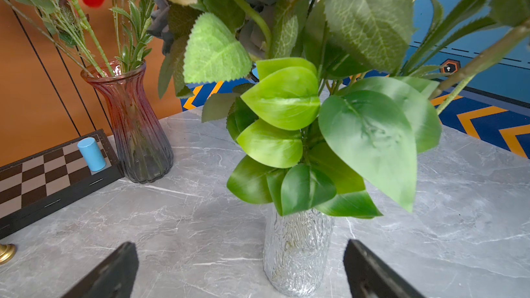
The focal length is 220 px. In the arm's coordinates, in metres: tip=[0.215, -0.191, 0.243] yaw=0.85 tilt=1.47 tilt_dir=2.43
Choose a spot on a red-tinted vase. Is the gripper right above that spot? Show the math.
Red-tinted vase: pixel (136, 126)
Where the gripper would land: below the picture
Gap right in the picture ≈ -0.192 m
Gap up in the picture ≈ 0.280 m
Picture right, in the arm's axes = (cos(yaw), sin(yaw)) = (cos(0.85), sin(0.85)) = (0.660, 0.751)
Picture up, in the arm's axes = (-sin(yaw), cos(yaw)) = (-0.751, 0.660)
Move = gap right · picture right + gap up · picture up = -0.192 · (0.660, 0.751) + 0.280 · (-0.751, 0.660) = (-0.337, 0.041) m
New position = tip + move = (0.215, -0.191) + (-0.337, 0.041) = (-0.122, -0.150) m
Length of the move = √((-0.337)² + 0.041²) = 0.339 m
Lined up (within 0.02 m)? 0.339 ≥ 0.02, so no
